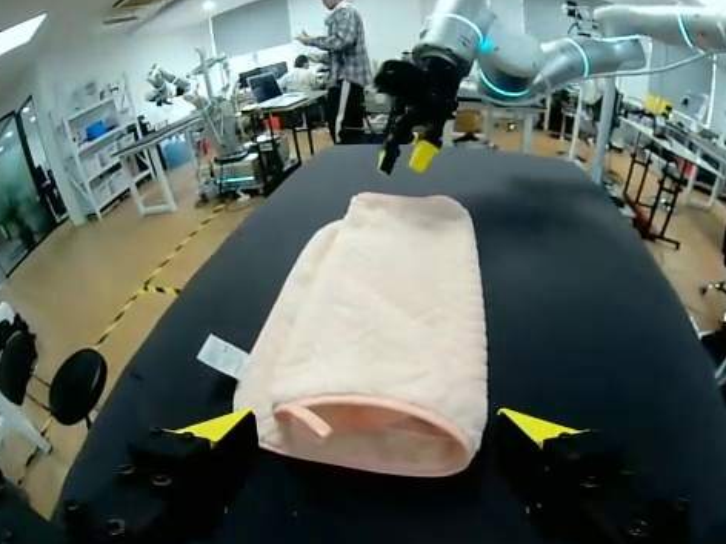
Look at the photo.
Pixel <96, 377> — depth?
0.735 m
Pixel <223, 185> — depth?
2.313 m
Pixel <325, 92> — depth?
2.144 m
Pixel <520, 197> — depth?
0.510 m
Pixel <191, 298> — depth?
0.368 m
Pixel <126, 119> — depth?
2.725 m
